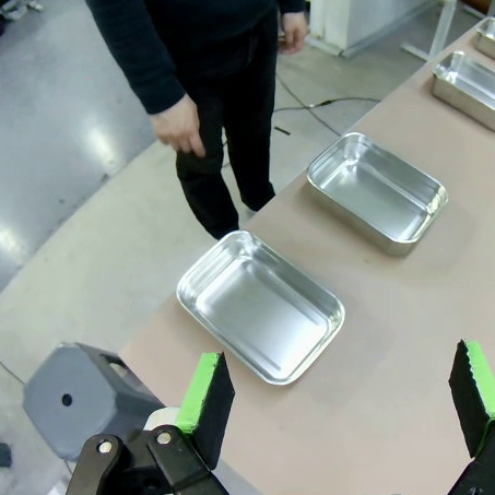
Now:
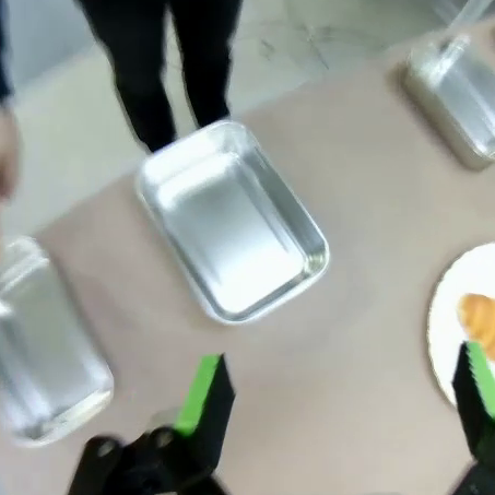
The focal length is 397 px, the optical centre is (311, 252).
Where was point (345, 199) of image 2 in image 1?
[432, 169]
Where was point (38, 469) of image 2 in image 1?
[271, 432]
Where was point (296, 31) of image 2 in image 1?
[301, 109]
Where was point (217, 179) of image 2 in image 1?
[347, 177]
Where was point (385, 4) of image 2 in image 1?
[363, 65]
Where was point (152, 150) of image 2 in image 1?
[219, 235]
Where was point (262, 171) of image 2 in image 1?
[378, 159]
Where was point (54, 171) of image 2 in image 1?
[127, 279]
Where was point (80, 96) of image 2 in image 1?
[131, 211]
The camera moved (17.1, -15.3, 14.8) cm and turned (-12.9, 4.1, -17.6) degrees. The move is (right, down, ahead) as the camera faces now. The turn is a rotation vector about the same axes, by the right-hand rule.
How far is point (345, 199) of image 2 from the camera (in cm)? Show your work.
Same point in image 1: (432, 169)
Lens distortion: too large to triangulate
Depth by eye: about 45.2 cm
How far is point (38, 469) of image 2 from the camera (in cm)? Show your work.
Same point in image 1: (271, 432)
Lens distortion: too large to triangulate
Depth by eye: about 31.0 cm
